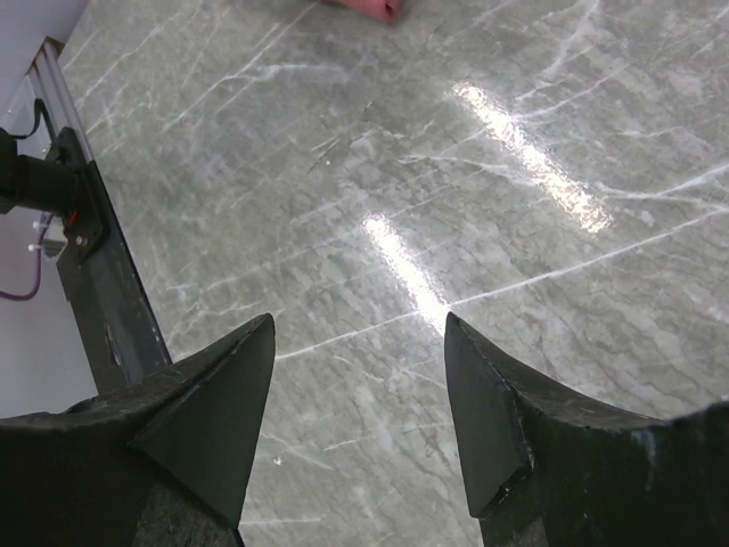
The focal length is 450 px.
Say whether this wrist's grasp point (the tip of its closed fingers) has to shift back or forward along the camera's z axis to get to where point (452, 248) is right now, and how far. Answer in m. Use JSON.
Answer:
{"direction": "forward", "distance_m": 0.153}

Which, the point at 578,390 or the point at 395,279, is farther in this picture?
the point at 395,279

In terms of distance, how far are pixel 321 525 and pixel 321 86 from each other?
1.151 feet

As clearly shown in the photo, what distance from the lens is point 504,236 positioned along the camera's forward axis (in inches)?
11.21

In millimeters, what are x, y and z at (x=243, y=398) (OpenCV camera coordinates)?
(-33, 32, 114)

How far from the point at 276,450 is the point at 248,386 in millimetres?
276

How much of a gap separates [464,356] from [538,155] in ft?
0.67

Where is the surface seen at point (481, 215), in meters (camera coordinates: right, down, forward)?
(0.071, -0.036, 0.293)

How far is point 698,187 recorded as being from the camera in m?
0.23

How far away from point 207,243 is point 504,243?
0.29m

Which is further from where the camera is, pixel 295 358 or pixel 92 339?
pixel 92 339

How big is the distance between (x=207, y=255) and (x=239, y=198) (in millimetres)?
65

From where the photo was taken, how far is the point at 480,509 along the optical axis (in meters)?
0.10

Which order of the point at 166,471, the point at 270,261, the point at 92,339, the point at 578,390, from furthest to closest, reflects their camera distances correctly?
the point at 92,339 > the point at 270,261 > the point at 578,390 > the point at 166,471

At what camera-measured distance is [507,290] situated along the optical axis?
0.28m

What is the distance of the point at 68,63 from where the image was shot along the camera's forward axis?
0.64 metres

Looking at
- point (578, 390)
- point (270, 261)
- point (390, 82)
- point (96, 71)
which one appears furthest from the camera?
point (96, 71)

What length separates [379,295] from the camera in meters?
0.33

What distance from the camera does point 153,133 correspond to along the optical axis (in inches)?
19.90

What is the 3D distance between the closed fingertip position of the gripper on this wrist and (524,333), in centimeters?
15.8

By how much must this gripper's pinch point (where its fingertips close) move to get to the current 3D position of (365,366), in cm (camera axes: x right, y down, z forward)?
(-0.1, 5.1, 17.9)

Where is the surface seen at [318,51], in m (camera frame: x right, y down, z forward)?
(-0.047, -0.189, 0.384)

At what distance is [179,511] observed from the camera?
0.257 feet

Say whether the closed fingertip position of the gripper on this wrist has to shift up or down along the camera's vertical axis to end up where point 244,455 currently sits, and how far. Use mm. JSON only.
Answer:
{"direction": "down", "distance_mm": 29}

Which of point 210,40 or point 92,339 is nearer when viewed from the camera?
point 210,40

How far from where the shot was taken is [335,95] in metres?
0.37
